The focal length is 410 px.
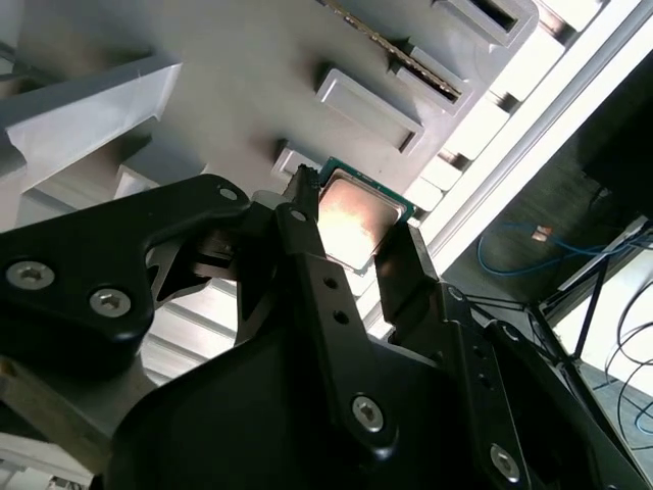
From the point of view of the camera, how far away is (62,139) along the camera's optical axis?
0.443ft

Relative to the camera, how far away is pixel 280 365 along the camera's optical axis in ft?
0.243

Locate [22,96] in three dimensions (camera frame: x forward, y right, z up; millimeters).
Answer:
(120, -91, 43)

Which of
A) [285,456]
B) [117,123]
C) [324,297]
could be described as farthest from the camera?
[117,123]

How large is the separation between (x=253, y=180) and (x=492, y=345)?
0.578ft

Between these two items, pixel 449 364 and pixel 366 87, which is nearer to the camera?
pixel 449 364

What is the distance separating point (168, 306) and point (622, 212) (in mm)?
1251

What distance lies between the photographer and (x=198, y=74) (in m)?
0.211

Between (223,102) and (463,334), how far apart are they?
7.02 inches

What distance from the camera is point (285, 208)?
116mm

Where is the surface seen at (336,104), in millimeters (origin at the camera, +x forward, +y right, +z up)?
(206, 6, 70)

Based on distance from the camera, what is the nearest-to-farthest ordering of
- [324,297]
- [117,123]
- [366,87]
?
1. [324,297]
2. [117,123]
3. [366,87]

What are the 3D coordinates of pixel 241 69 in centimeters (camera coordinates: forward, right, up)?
(20.9, -4.4, 8.9)

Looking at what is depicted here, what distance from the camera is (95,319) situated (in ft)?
0.210

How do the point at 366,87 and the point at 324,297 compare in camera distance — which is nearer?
the point at 324,297

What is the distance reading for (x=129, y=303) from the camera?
0.228ft

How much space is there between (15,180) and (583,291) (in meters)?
1.332

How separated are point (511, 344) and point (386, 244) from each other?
0.060m

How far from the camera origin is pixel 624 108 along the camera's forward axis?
1023mm

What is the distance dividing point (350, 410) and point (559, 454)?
2.13 inches

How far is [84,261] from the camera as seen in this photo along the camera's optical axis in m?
0.072

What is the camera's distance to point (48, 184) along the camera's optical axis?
256 mm
